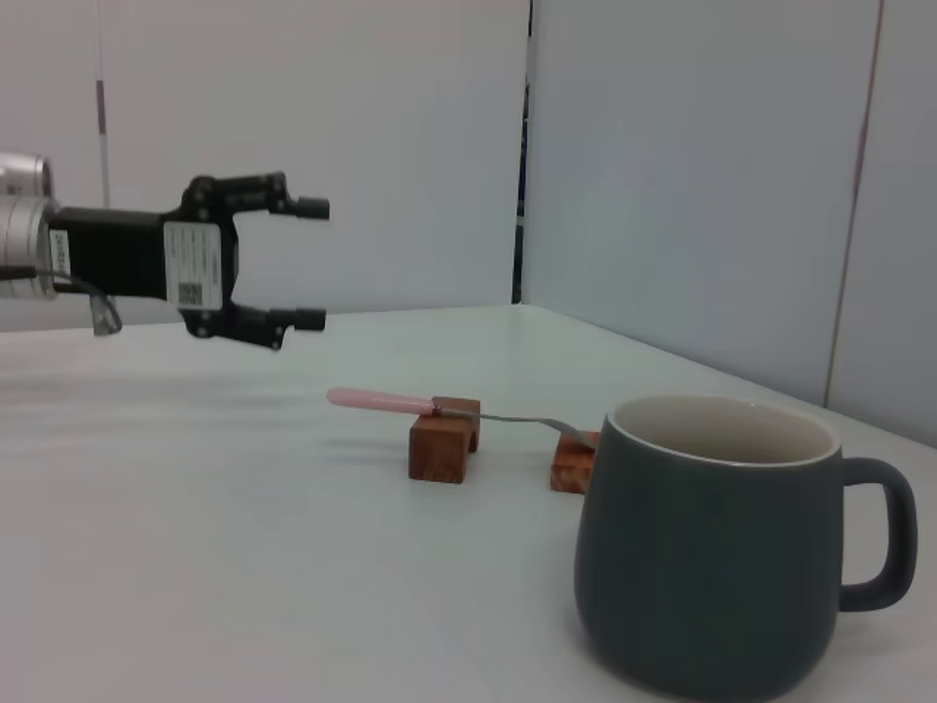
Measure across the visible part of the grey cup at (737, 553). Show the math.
Physical size ≈ 12.2 cm
Endpoints: (581, 521), (907, 589)
Size in pixels = √((907 - 581)² + (589 - 521)²) = 333 px
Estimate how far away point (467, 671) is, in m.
0.308
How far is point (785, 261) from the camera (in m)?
0.661
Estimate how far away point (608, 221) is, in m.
0.830
